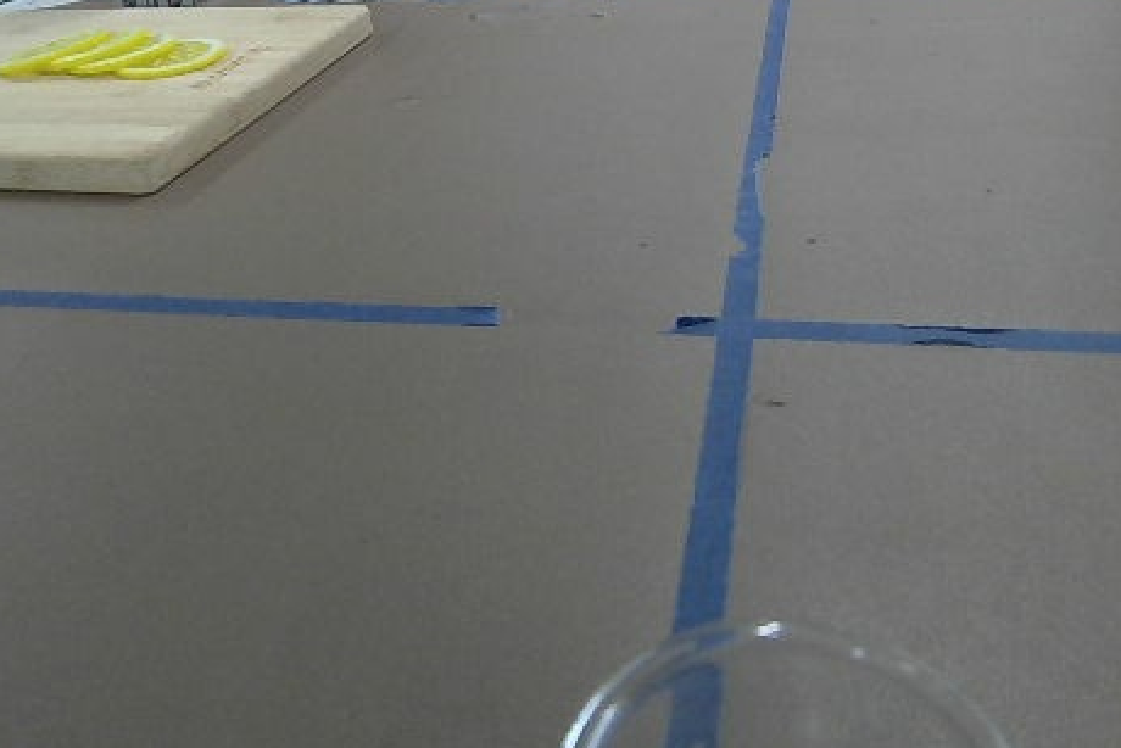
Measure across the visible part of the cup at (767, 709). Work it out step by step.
True span ≈ 7.1 cm
Edges: (581, 709), (976, 709)
Span in the image = 976 - 581 = 395 px
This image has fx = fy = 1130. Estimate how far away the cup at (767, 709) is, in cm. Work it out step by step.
Distance from the camera = focal length · true span / span in the image = 1130 · 7.1 / 395 = 20.3 cm
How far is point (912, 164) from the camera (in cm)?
42.4
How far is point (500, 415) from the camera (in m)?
0.296
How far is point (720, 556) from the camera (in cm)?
24.2
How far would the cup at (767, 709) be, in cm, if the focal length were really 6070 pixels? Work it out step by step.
Distance from the camera = focal length · true span / span in the image = 6070 · 7.1 / 395 = 109.1 cm
